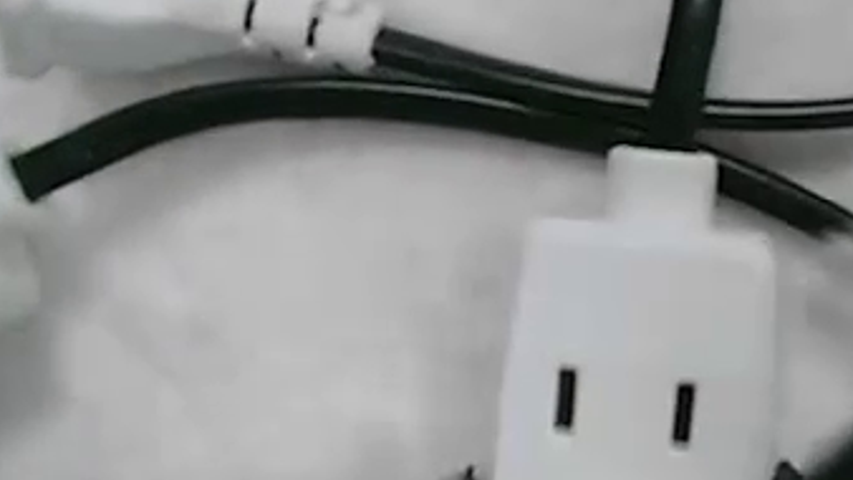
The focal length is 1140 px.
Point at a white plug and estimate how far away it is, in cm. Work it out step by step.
Position in the image: (639, 390)
Endpoints: (498, 440), (775, 459)
Apparent size = sqrt((775 - 498)^2 + (459 - 440)^2) = 278 px
True size: about 2.6 cm
Depth = focal length * true size / apparent size = 1140 * 2.6 / 278 = 10.7 cm
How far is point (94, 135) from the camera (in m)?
0.13
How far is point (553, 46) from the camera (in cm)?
13.1
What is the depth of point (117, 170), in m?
0.14
